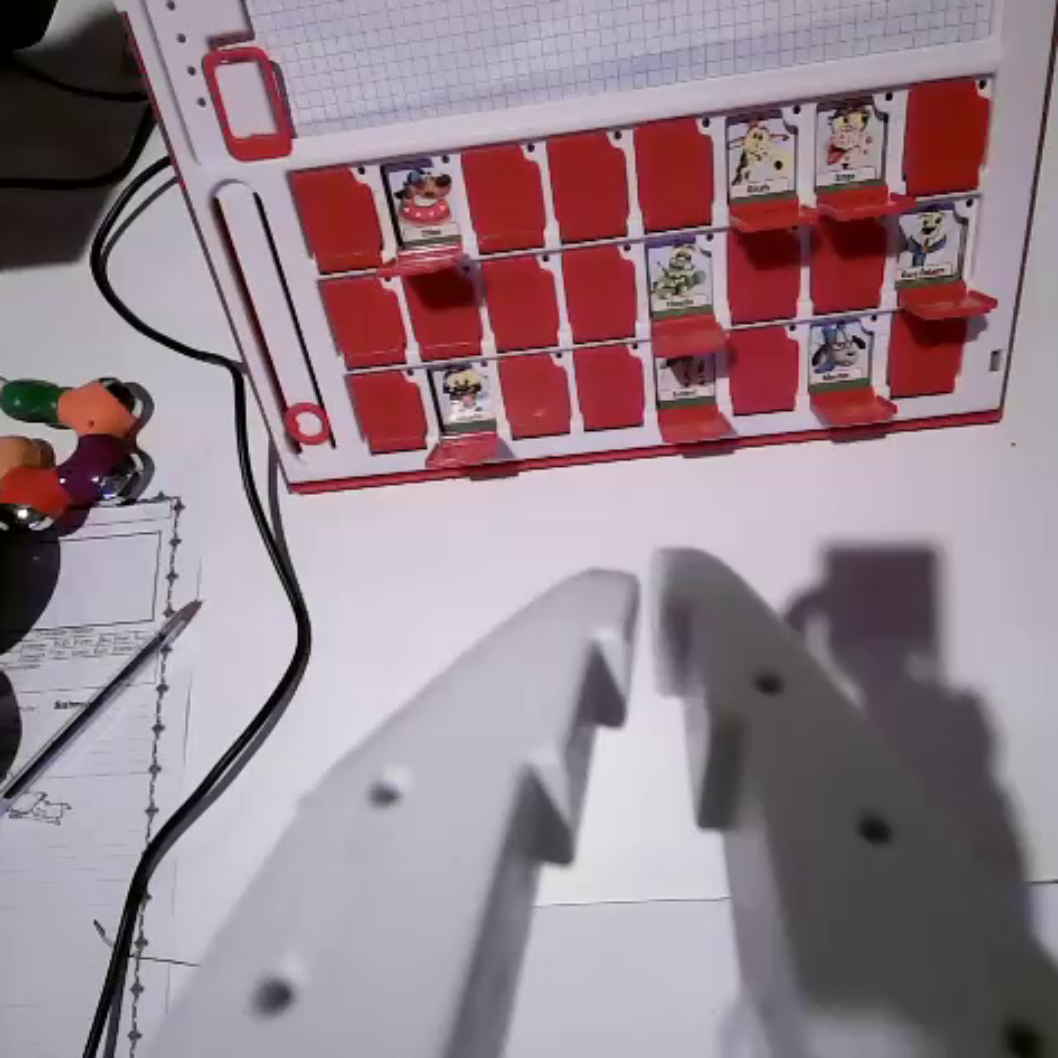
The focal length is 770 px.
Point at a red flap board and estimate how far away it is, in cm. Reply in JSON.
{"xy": [303, 298], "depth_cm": 30.6}
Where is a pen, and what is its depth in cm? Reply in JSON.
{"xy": [68, 732], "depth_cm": 33.4}
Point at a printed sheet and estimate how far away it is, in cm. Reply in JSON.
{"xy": [101, 578], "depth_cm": 35.3}
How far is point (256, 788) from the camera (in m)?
0.319
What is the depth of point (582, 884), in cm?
29.5
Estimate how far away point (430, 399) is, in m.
0.327
